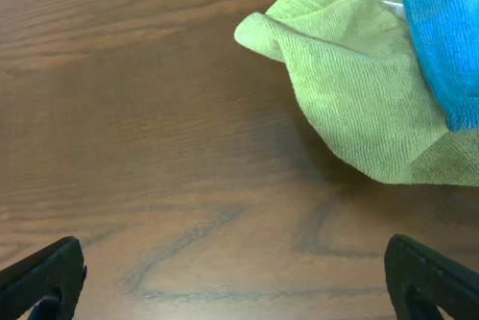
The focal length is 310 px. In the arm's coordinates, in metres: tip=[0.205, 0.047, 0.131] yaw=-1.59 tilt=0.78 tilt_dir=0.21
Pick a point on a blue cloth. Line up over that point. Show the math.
Blue cloth: at (472, 12)
Where the gripper would land: (272, 255)
Gap right in the image ~ 0.135 m
Gap up in the image ~ 0.147 m
Image right, in the arm's axes = (cos(yaw), sin(yaw)) = (cos(-1.59), sin(-1.59)) = (-0.019, -1.000)
Image up, in the arm's axes = (-sin(yaw), cos(yaw)) = (1.000, -0.019)
Move = gap right * image right + gap up * image up = 0.135 * (-0.019, -1.000) + 0.147 * (1.000, -0.019) = (0.144, -0.138) m
Target = tip + move = (0.205, 0.047) + (0.144, -0.138) = (0.349, -0.091) m
Length of the move = sqrt(0.144**2 + (-0.138)**2) = 0.199 m
Lined up before the move (within 0.02 m)? 0.199 >= 0.02, so no
